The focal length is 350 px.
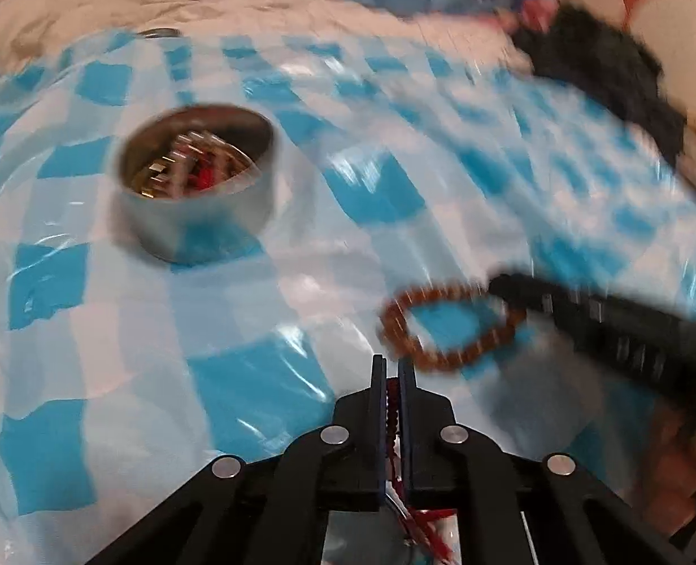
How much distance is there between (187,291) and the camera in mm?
155

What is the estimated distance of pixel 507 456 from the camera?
0.218 feet

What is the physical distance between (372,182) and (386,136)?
0.06m

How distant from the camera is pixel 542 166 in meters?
0.32

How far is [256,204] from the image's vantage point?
0.600ft

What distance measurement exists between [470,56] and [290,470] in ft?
3.07

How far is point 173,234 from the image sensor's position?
0.548 ft

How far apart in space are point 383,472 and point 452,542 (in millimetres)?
68

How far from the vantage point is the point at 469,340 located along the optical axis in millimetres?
165

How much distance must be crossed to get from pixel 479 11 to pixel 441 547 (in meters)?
1.53

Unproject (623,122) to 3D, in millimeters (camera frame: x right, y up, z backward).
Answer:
(656, 393, -579)

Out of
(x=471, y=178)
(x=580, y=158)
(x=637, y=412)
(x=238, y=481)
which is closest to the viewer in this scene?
(x=238, y=481)

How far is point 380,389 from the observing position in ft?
0.33

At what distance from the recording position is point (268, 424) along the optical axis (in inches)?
4.83

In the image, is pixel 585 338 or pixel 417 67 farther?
pixel 417 67

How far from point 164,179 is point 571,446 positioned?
276 millimetres

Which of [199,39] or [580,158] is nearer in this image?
[580,158]

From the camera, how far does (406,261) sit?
20.3cm

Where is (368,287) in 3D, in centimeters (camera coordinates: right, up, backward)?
(1.0, -0.3, -18.3)

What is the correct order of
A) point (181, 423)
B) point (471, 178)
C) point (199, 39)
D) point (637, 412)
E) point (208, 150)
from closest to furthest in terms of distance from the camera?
point (181, 423) → point (637, 412) → point (208, 150) → point (471, 178) → point (199, 39)

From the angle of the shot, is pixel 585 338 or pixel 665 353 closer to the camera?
pixel 665 353

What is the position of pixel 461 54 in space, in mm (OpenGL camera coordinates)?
(268, 571, -699)

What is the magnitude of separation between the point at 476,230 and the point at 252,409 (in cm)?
17.9
